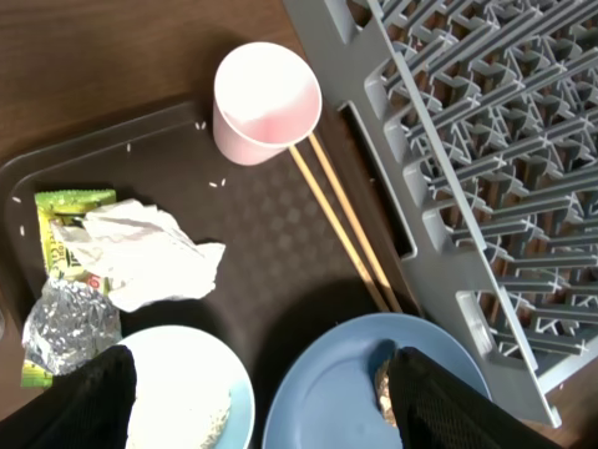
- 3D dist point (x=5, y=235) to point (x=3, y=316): 6 centimeters.
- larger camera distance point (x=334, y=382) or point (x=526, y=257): Point (x=526, y=257).
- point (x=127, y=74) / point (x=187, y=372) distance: 25 centimeters.
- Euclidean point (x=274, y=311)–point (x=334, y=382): 8 centimeters.
